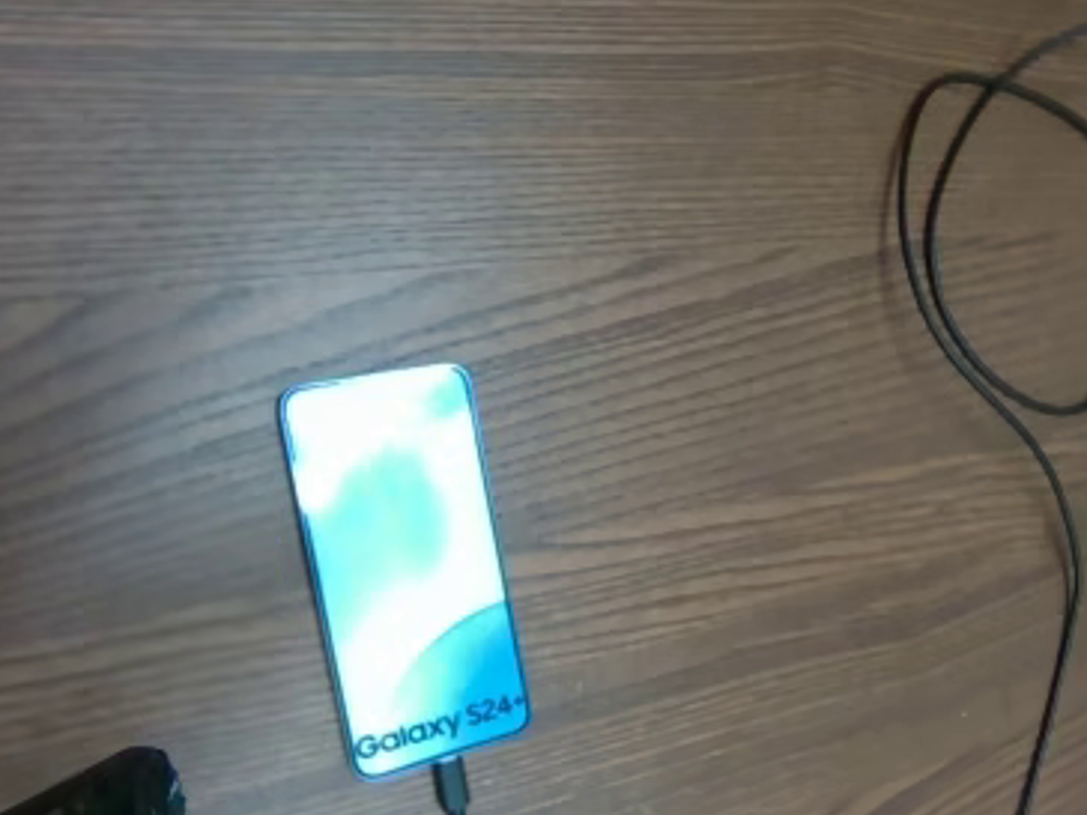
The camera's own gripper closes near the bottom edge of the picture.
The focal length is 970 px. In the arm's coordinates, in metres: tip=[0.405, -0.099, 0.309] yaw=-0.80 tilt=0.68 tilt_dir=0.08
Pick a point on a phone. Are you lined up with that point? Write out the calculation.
Phone: pixel (380, 428)
Going straight down, the gripper lands at: (278, 579)
Gap right in the image ≈ 0.035 m
Gap up in the image ≈ 0.061 m
Image right, in the arm's axes = (cos(yaw), sin(yaw)) = (cos(-0.80), sin(-0.80)) = (0.697, -0.717)
Image up, in the arm's axes = (-sin(yaw), cos(yaw)) = (0.717, 0.697)
Move = gap right × image right + gap up × image up = 0.035 × (0.697, -0.717) + 0.061 × (0.717, 0.697) = (0.068, 0.017) m
New position = tip + move = (0.405, -0.099) + (0.068, 0.017) = (0.473, -0.082) m
Length of the move = √(0.068² + 0.017²) = 0.070 m
Lined up (within 0.02 m)? 0.070 ≥ 0.02, so no
